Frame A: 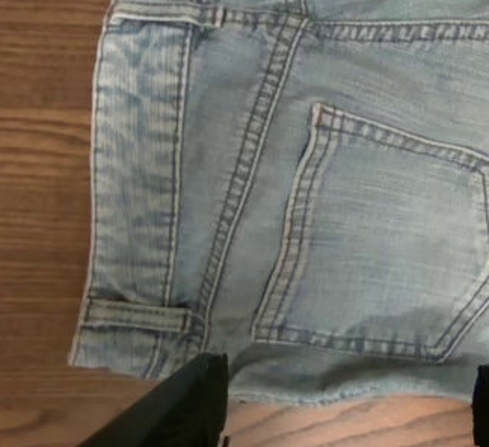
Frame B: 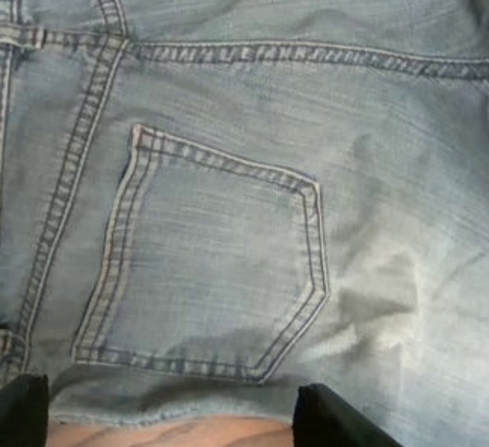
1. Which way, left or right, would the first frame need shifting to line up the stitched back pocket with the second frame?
left
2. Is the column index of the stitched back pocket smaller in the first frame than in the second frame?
no
